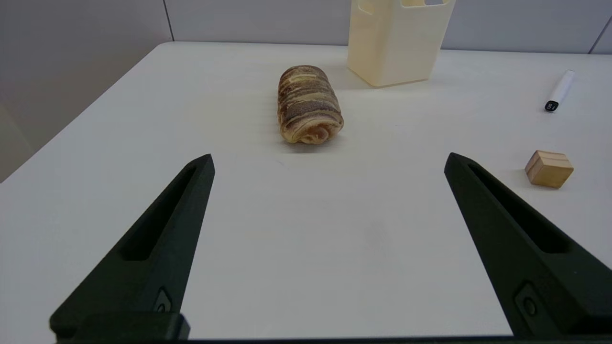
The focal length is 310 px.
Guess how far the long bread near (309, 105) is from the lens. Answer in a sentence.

The long bread near (309, 105) lies at roughly 32.2 cm from the camera.

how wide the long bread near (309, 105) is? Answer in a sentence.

The long bread near (309, 105) is approximately 6.9 cm in width.

